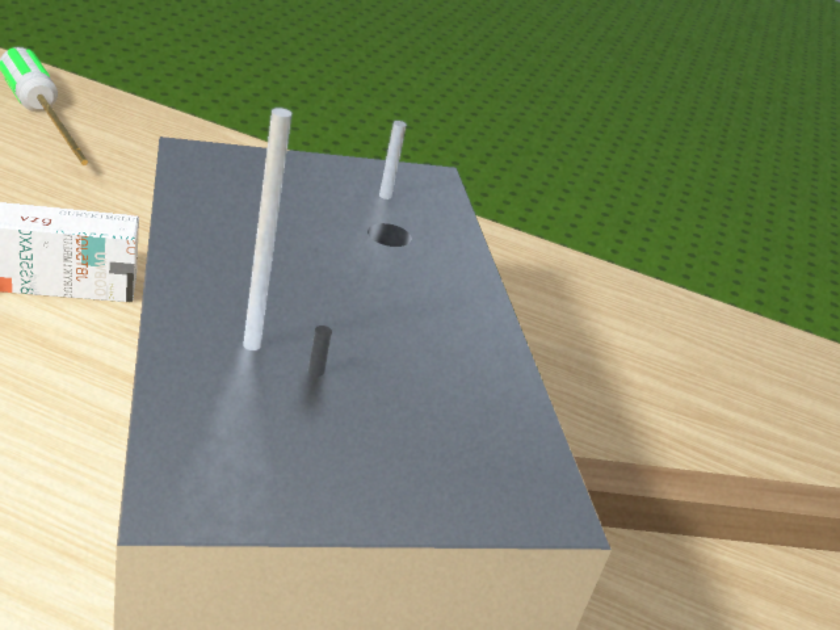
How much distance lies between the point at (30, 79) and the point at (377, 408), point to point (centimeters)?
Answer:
33cm
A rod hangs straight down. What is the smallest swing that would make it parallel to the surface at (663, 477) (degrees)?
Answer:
90 degrees
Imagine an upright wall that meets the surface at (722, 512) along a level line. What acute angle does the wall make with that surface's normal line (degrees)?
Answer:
89 degrees
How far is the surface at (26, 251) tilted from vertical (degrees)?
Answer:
0 degrees
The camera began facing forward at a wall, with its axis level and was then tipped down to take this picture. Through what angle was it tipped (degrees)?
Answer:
34 degrees
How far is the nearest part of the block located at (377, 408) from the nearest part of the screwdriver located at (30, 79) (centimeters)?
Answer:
10cm
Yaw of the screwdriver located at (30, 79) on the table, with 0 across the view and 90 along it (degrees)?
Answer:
57 degrees
